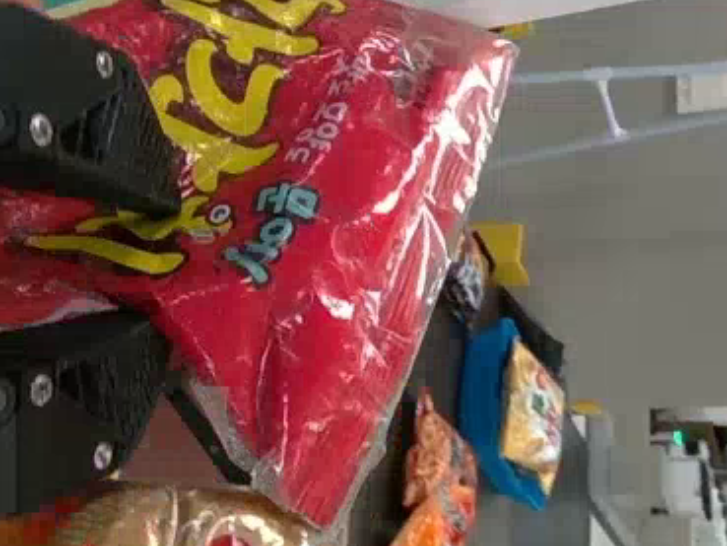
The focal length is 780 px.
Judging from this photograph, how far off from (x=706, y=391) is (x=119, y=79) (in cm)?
183.7

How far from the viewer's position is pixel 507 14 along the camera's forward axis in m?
0.269

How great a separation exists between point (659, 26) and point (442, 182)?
1.561m

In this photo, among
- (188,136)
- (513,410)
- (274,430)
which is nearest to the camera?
(274,430)

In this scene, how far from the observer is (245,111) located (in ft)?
0.675

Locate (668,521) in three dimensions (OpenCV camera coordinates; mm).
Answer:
(2809, 2296, 6933)

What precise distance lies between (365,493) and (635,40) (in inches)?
45.34

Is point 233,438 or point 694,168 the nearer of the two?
point 233,438

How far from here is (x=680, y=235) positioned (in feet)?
4.435

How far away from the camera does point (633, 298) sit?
153.0 cm

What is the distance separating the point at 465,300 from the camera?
3.987ft

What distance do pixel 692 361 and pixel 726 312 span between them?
0.207 m

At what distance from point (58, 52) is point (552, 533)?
16.416 feet

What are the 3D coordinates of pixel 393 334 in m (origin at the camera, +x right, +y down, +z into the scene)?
(0.007, 0.015, 0.189)

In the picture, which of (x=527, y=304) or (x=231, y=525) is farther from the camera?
(x=527, y=304)

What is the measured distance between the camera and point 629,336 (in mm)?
1638

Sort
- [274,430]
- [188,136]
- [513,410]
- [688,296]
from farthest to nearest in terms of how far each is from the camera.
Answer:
[688,296] > [513,410] > [188,136] > [274,430]

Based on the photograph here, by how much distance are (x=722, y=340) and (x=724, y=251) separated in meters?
0.294

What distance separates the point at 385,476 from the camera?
3.182 ft

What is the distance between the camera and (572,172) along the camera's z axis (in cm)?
149.2

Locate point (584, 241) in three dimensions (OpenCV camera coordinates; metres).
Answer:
(0.415, -0.059, 1.429)

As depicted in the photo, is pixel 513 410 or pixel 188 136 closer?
pixel 188 136

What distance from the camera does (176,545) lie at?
167mm
